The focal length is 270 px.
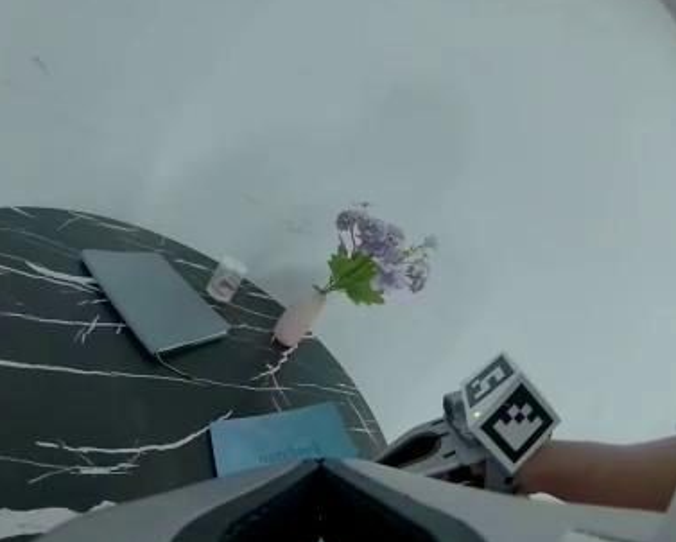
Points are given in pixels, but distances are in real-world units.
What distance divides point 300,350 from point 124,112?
614 mm

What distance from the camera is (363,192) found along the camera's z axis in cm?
62.6

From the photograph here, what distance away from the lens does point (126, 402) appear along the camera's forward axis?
196 mm

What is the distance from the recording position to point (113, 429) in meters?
0.17

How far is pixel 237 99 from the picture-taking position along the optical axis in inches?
23.87

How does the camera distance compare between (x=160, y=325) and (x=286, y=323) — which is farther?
(x=286, y=323)

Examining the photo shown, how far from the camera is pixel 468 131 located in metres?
0.59

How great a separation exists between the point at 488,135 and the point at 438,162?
0.15 m

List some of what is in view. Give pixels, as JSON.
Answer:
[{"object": "notebook", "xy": [282, 440]}]

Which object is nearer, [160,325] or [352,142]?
[160,325]

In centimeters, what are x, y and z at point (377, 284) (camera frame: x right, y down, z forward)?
(6.0, 2.0, 41.5)

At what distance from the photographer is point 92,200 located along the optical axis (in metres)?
0.47

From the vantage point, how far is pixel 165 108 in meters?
0.54

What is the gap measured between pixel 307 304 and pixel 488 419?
355 mm

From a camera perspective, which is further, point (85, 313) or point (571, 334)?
point (571, 334)

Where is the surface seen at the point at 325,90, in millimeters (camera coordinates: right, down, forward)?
(-24, -424, 599)

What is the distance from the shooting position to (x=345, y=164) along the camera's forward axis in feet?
2.04

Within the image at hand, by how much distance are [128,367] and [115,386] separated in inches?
1.27
